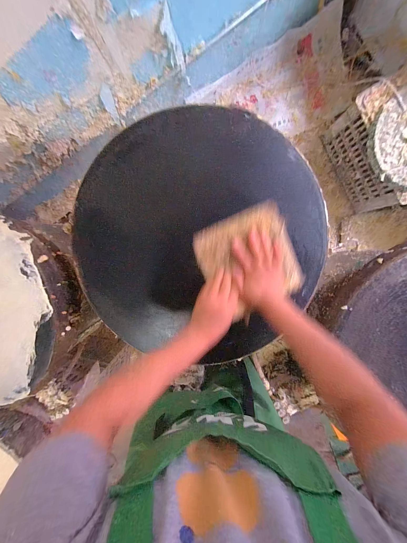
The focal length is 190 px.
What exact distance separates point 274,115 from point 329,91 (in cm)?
31.4

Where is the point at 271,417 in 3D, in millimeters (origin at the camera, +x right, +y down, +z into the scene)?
(170, 366, 472)

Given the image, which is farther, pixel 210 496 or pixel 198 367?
pixel 198 367

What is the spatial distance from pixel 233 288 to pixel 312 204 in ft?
0.88

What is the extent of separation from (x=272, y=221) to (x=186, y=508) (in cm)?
44.6

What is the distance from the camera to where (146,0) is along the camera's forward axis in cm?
55.7

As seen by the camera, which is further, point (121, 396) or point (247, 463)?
point (121, 396)

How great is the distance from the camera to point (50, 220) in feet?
3.78

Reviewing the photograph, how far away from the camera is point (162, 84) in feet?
2.67

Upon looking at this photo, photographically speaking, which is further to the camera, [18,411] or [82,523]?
[18,411]

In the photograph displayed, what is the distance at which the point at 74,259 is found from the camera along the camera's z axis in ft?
1.59

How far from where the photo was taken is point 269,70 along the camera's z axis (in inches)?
40.55

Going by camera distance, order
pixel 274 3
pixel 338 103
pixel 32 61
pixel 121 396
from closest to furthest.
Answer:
pixel 121 396
pixel 32 61
pixel 274 3
pixel 338 103

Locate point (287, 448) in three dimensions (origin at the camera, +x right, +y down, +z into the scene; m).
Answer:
(0.105, 0.221, 0.235)

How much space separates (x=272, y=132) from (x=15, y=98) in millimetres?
806

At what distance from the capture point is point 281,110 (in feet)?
3.35

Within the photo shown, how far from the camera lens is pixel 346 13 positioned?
3.104 ft

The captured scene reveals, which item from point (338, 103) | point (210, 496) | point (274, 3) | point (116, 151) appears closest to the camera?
point (210, 496)

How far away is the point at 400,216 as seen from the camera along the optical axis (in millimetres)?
1121

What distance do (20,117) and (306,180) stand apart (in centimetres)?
95.0

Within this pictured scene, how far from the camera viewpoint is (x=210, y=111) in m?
0.41

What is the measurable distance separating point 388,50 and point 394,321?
1.30 m

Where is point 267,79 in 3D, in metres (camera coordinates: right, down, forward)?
(0.359, -1.078, 1.054)
